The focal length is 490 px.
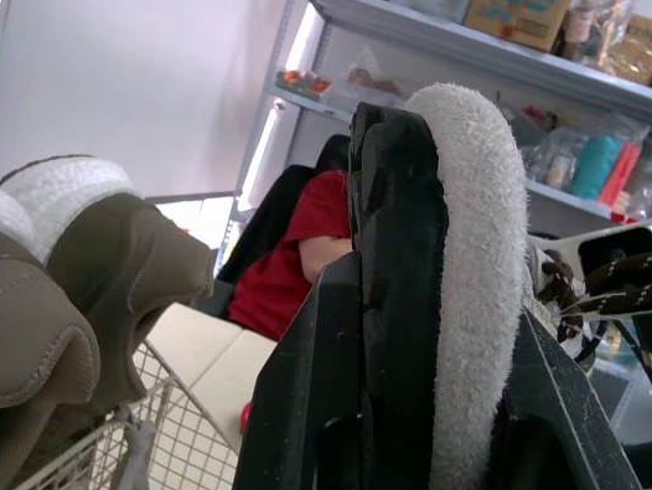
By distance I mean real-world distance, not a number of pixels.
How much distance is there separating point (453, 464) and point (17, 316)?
14.6 centimetres

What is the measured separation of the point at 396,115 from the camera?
79 mm

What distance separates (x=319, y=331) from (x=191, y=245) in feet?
0.656

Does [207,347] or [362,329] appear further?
[207,347]

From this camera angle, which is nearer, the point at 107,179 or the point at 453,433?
the point at 453,433

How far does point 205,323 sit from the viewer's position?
764 mm

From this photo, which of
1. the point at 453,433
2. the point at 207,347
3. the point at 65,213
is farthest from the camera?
the point at 207,347

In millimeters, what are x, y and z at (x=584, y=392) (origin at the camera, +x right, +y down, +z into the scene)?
(32, 18, 60)

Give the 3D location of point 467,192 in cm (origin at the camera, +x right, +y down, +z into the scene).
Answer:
(1.9, -0.7, 6.3)

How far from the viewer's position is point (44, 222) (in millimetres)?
223

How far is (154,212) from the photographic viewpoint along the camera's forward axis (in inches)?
10.21

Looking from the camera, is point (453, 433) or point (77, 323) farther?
point (77, 323)

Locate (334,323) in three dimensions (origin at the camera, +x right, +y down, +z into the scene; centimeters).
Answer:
(0.1, 1.1, 6.8)

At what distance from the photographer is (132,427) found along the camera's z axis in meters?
0.255

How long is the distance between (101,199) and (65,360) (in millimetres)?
101

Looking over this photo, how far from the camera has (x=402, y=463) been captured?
6.1 cm

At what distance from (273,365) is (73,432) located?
0.213m

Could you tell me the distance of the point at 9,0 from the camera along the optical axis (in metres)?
0.879

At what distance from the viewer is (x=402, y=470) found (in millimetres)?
61

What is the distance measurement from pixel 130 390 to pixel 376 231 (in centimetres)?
21.4

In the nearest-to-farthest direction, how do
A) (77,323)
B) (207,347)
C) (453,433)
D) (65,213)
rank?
(453,433), (77,323), (65,213), (207,347)

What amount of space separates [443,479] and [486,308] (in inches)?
0.85

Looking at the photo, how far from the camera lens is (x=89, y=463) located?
25.0cm
